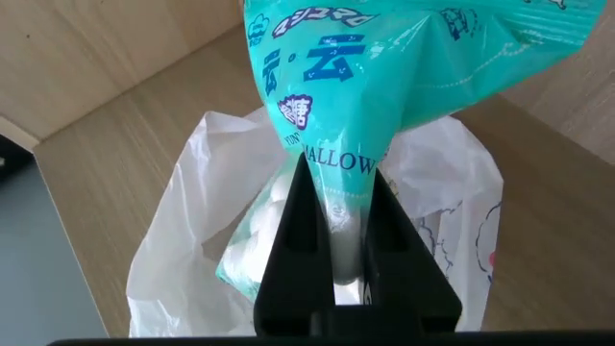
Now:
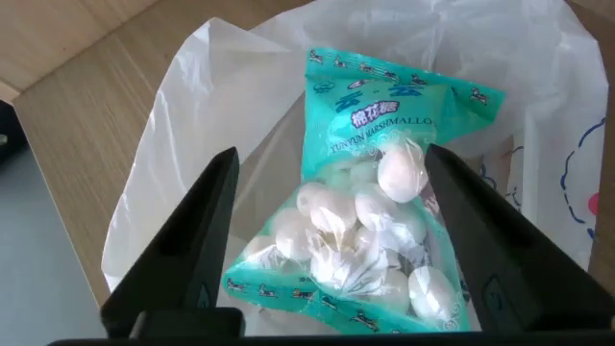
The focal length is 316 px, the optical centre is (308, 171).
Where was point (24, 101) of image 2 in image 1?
[43, 149]
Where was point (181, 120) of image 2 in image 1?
[191, 179]
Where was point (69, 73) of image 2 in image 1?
[86, 126]
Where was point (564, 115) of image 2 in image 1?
[478, 192]
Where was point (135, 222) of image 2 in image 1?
[150, 264]
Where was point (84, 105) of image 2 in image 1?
[98, 155]
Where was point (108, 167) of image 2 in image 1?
[119, 212]
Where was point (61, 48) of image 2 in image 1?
[81, 104]
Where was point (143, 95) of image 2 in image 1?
[153, 149]
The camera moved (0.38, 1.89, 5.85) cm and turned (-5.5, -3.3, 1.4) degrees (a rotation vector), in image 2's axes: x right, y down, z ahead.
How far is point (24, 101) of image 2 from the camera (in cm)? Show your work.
In image 1: (43, 149)
Lens distortion: small
With the camera's turn undone = (43, 149) rotated by (5.5, 3.3, -1.4) degrees = (69, 126)
Parallax in x = 69 − 24 = 45 px
Pixels from centre = 69 − 308 = -239 px
Depth = (focal length × move right − pixels from centre × move ahead) ÷ parallax = (316 × 0.38 − (-239) × 5.85) ÷ 45 = (120.08 − (-1398.15)) ÷ 45 = 1518.23 ÷ 45 = 33.7 cm
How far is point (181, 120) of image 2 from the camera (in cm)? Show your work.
In image 1: (191, 179)
Lens distortion: small
With the camera's turn undone = (191, 179) rotated by (5.5, 3.3, -1.4) degrees = (211, 151)
Parallax in y = 151 − 120 = 31 px
Pixels from centre = 151 − 171 = -20 px
Depth = (focal length × move down − pixels from centre × move ahead) ÷ parallax = (316 × 1.89 − (-20) × 5.85) ÷ 31 = (597.24 − (-117)) ÷ 31 = 714.24 ÷ 31 = 23.0 cm
